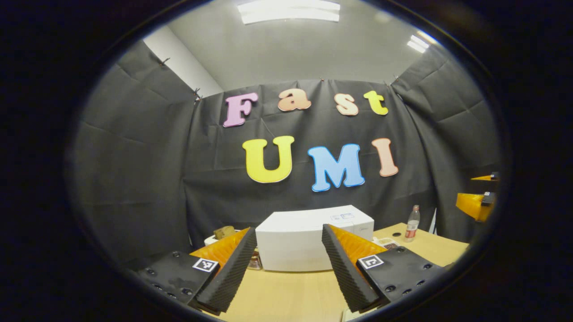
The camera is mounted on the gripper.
Between the spot at pixel column 169, row 140 and the spot at pixel column 290, row 82, the one lying at greater depth is the spot at pixel column 290, row 82.
From the viewpoint of this photo, the spot at pixel column 248, row 114 is 108 cm away.
The spot at pixel column 169, row 140 lies at a distance from the spot at pixel column 236, row 209 of about 74 cm.
Between the spot at pixel column 268, row 86 and the spot at pixel column 236, row 209, the lens is nearest to the spot at pixel column 236, row 209.
The depth of the spot at pixel column 269, row 179 is 91 cm.
Taking depth into account, the spot at pixel column 290, row 82 and the spot at pixel column 248, row 114 are 55 cm apart.
The depth of the spot at pixel column 324, row 175 is 91 cm.
